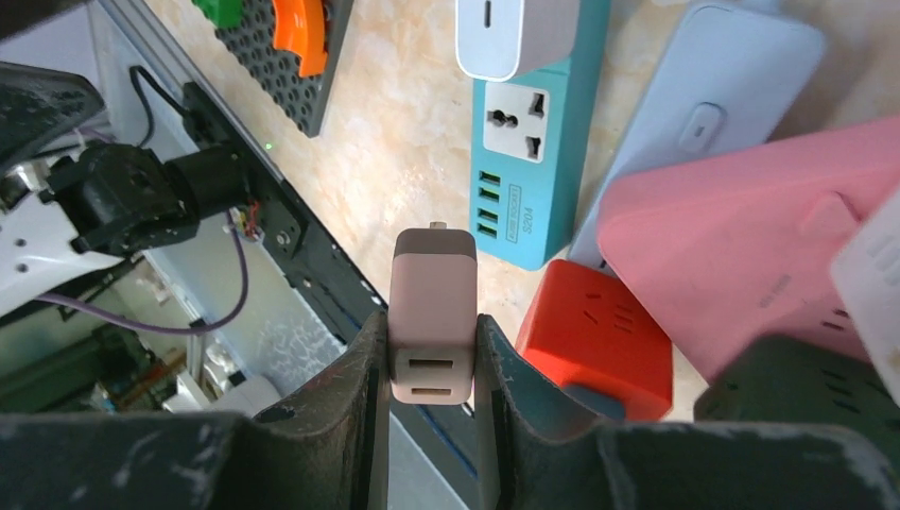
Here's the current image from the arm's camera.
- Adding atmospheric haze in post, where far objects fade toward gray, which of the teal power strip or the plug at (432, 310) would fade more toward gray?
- the teal power strip
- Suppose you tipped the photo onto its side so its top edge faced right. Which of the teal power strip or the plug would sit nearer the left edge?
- the plug
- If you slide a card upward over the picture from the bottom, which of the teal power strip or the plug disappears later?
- the teal power strip
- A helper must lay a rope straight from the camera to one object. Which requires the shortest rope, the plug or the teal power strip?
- the plug
